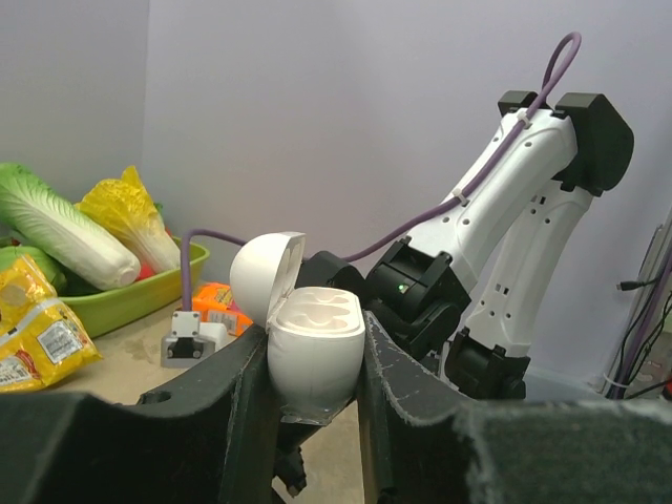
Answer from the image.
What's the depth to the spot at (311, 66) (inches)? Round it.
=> about 30 inches
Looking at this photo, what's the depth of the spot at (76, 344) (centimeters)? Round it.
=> about 49 centimeters
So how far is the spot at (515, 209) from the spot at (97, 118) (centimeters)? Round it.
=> about 78 centimeters
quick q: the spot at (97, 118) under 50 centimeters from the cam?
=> nope
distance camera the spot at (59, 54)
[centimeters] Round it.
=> about 68 centimeters
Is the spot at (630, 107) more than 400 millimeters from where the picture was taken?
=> yep
